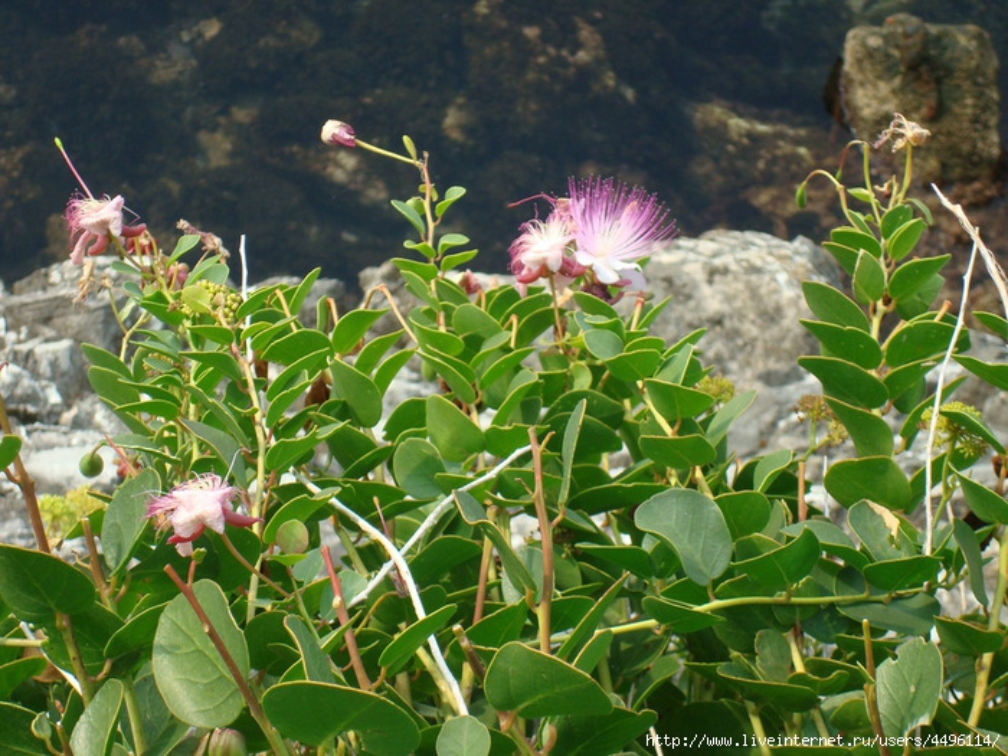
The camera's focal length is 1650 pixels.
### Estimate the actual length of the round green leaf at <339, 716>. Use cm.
6 centimetres.

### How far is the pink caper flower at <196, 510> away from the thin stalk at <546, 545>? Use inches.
6 inches.

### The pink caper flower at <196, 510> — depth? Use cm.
72 centimetres.

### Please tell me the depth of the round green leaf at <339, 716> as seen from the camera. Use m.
0.63 metres.

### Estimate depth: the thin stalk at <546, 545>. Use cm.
68 centimetres.

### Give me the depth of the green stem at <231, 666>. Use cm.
65 centimetres.

